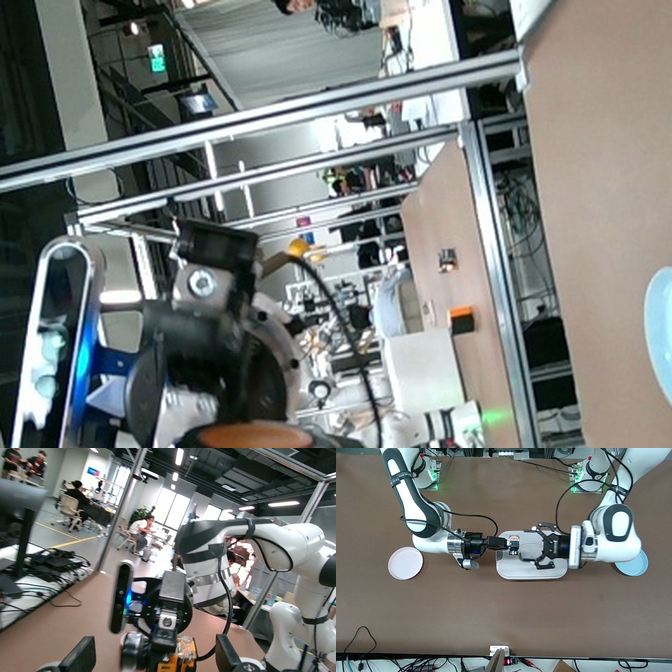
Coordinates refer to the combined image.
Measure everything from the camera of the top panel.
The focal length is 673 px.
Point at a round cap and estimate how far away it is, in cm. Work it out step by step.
Location: (255, 444)
Endpoints: (200, 438), (312, 438)
Apparent span = 312 - 200 = 112 px
Real span ≈ 2.5 cm
Distance = focal length × real span / apparent span = 673 × 2.5 / 112 = 15.0 cm
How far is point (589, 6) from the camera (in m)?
0.88
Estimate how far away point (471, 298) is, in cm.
235.7
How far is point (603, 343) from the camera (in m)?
1.07
